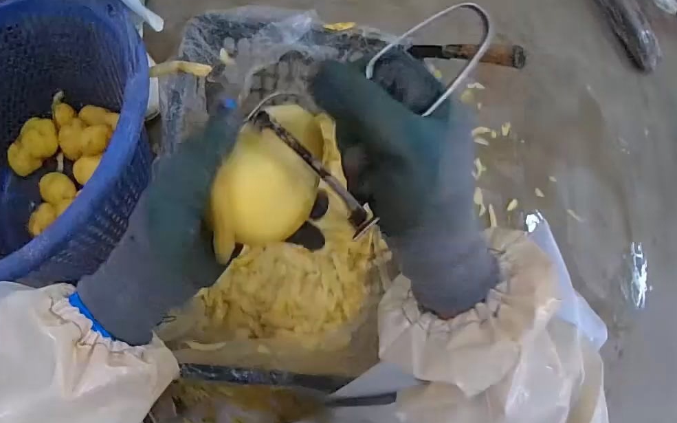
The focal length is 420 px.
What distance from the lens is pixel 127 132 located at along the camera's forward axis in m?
0.416

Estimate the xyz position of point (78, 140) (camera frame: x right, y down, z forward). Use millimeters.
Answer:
(-459, -144, 652)

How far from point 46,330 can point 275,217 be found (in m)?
0.146

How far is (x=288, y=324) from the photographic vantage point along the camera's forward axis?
2.152 feet

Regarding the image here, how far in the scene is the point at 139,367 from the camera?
20.6 centimetres

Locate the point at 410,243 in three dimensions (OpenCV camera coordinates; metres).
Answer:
(0.040, 0.017, 0.233)

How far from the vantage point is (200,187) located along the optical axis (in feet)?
0.717

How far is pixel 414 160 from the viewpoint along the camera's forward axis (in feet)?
0.676

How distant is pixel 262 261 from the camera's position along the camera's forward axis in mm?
666

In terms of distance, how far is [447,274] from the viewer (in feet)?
0.742

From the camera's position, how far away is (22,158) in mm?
642

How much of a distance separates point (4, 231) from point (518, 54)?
919 mm

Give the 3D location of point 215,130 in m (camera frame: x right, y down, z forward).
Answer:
(-0.063, -0.044, 0.215)

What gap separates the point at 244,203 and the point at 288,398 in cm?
42.0

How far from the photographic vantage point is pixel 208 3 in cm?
88.5
